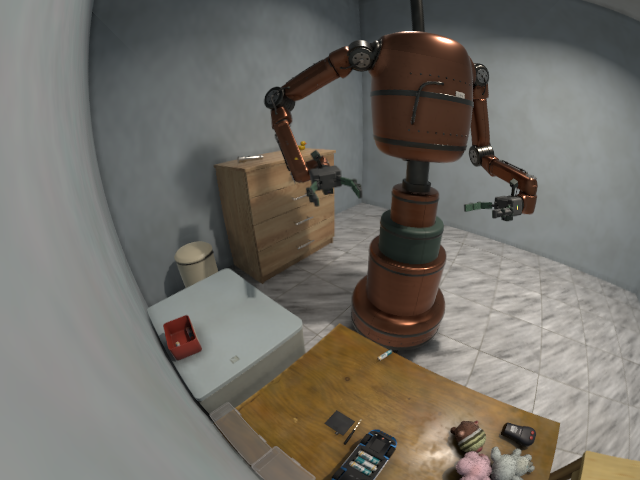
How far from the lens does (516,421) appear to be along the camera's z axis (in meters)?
0.391

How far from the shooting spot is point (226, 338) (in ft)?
2.166

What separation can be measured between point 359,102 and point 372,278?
2206 mm

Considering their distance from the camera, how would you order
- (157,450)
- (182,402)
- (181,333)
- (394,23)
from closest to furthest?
(157,450) → (182,402) → (181,333) → (394,23)

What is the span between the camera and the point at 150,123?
1.107 m

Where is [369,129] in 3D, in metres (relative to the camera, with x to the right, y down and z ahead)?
(0.568, -1.268, 2.622)

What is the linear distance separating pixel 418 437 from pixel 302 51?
8.164 feet

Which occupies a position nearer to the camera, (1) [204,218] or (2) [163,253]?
(2) [163,253]

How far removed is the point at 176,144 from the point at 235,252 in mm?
889

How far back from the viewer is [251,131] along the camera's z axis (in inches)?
65.45

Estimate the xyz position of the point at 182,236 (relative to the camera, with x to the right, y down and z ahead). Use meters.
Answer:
(-0.928, -0.024, 1.503)

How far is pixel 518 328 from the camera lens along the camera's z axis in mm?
1112

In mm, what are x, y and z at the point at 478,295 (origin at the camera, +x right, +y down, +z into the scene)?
(1083, 379, 1432)

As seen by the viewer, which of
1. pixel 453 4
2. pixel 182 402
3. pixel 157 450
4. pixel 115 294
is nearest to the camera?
pixel 157 450

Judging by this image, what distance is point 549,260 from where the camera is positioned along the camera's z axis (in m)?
1.692

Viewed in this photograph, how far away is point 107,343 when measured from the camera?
11.6 cm

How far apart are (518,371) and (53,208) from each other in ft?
5.208

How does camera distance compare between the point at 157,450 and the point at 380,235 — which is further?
the point at 380,235

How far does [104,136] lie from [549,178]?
3301 millimetres

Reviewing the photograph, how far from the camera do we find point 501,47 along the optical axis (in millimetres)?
1307

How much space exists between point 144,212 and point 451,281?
2.099 metres

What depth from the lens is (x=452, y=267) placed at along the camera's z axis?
174.8 centimetres

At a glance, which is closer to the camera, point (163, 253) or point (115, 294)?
point (115, 294)
